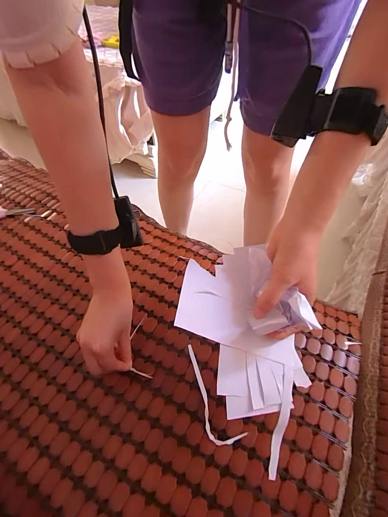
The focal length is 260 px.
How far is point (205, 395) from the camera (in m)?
0.327
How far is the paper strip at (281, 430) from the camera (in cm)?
26.3
